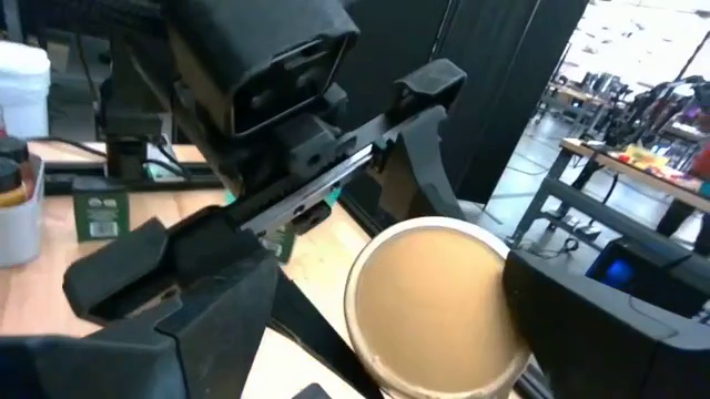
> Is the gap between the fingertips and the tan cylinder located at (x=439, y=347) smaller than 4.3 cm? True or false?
True
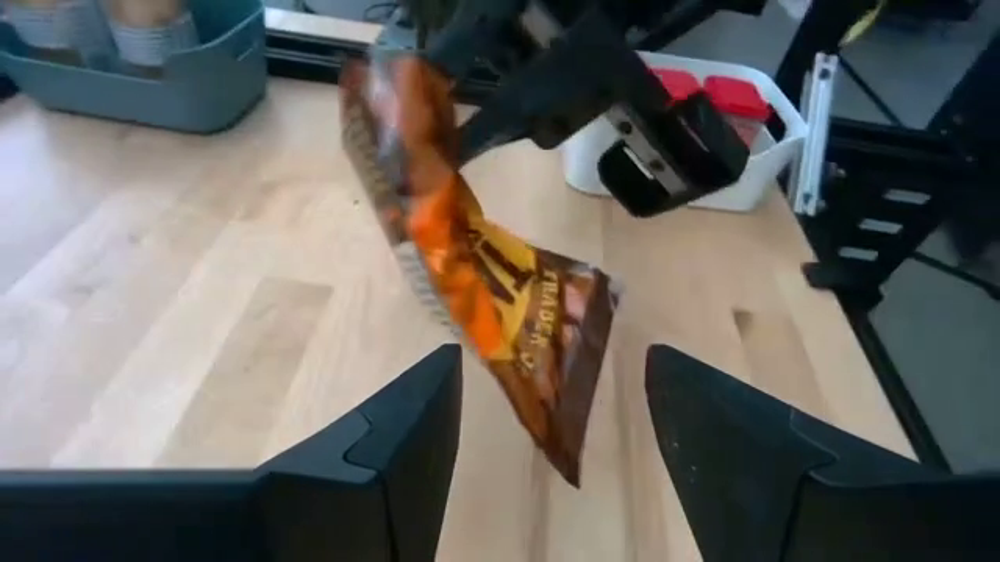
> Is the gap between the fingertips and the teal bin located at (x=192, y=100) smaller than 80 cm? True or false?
True
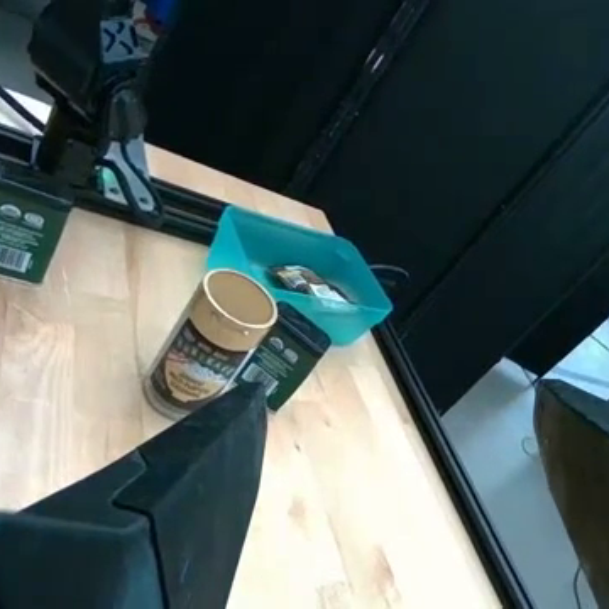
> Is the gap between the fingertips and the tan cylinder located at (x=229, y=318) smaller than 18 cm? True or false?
False
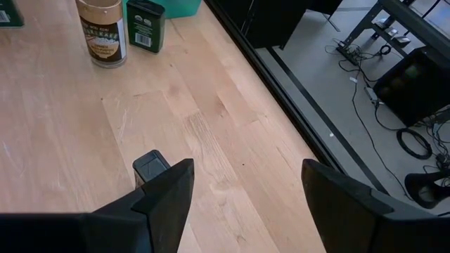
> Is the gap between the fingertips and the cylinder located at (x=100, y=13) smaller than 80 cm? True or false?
True
